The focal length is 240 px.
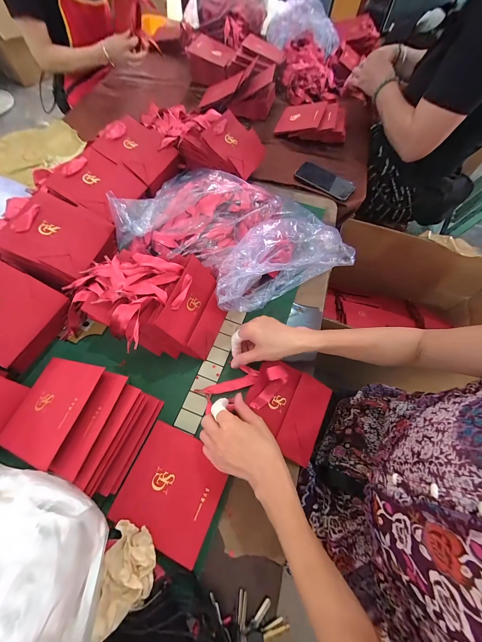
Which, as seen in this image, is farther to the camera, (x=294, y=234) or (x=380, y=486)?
(x=294, y=234)

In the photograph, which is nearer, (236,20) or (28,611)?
(28,611)

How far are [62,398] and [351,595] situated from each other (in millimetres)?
442

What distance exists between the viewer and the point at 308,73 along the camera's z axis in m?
0.840

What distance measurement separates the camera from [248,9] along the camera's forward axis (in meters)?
0.933

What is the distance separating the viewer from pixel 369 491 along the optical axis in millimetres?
318

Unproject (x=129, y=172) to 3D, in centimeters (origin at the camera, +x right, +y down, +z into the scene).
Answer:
(-24.7, -32.9, 53.2)

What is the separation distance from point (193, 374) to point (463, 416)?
0.377 m

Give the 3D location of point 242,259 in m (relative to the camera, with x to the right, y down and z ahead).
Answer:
(0.003, -0.106, 0.410)

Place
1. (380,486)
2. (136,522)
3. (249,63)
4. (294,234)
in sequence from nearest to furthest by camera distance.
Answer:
(380,486) < (136,522) < (294,234) < (249,63)

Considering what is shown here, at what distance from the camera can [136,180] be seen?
54.2 cm

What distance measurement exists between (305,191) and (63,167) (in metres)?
0.557

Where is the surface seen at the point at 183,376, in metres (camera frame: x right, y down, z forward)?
(-0.105, 0.101, 0.439)

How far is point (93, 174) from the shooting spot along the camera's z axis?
0.516 metres

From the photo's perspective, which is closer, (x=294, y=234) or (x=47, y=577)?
(x=47, y=577)

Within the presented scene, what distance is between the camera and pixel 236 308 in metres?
0.480

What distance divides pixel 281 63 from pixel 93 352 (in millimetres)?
1120

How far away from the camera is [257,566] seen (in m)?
0.340

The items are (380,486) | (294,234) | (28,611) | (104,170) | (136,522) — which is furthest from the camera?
(104,170)

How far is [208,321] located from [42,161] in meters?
0.671

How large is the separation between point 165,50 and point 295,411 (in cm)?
139.7

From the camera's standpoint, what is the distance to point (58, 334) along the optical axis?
0.450 m

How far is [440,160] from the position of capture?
0.679 meters
